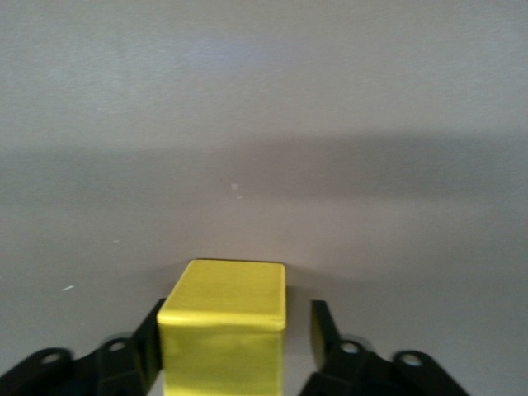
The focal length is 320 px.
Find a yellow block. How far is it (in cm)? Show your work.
Pixel: (223, 317)
Opposite edges: (159, 327), (285, 327)
Apparent size = 285 - 159 = 126 px
Real size ≈ 4.8 cm
Distance from the camera = focal length × real size / apparent size = 320 × 4.8 / 126 = 12.2 cm
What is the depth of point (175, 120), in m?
0.15
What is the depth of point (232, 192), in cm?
16.1
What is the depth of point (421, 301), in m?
0.17
